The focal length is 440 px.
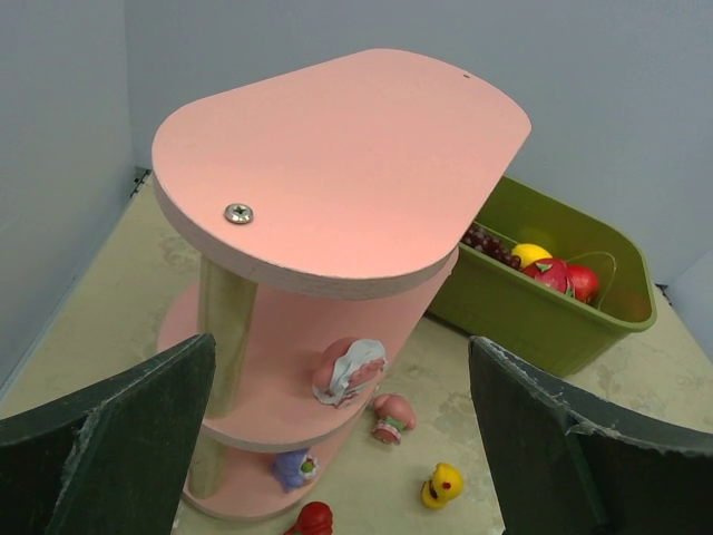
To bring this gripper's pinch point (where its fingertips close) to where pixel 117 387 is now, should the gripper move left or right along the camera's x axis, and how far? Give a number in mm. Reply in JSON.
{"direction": "left", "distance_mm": 45}

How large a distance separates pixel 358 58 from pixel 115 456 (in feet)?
1.295

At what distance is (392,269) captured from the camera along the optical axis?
205mm

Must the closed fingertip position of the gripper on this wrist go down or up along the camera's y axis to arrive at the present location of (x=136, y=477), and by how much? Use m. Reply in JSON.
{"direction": "down", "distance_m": 0.020}

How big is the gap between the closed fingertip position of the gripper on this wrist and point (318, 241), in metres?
0.069

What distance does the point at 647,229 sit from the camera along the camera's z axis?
0.913 metres

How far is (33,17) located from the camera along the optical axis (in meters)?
0.433

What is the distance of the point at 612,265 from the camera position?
757mm

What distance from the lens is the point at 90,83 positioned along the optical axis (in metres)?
0.567

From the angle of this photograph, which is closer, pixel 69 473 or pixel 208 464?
pixel 69 473

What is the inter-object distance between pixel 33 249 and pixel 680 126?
1006 millimetres

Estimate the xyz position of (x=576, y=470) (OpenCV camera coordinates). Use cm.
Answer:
(3.7, 3.5, 7.5)

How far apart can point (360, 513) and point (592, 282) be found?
549 millimetres

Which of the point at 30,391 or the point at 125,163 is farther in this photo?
the point at 125,163

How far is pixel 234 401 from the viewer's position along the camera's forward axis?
29.7 cm

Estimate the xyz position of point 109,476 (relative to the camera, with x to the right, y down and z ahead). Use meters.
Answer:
(-0.050, 0.040, 0.084)

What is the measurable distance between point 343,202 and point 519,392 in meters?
0.154

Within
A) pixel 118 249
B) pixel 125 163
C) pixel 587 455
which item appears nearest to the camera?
pixel 587 455

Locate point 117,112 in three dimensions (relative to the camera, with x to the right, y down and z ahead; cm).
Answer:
(-38.1, -24.6, 66.6)

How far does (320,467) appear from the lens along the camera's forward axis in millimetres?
458

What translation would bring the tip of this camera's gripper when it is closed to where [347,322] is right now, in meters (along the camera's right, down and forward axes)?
(-0.007, 0.022, 0.244)

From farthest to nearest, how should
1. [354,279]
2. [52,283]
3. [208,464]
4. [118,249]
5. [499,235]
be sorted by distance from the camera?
[499,235]
[118,249]
[52,283]
[208,464]
[354,279]

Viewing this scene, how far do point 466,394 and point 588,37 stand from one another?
567mm

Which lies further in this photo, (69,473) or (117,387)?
(117,387)

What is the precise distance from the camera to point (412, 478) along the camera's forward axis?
1.668 ft

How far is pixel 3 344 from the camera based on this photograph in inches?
19.15

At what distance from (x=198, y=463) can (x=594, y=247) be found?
0.726m
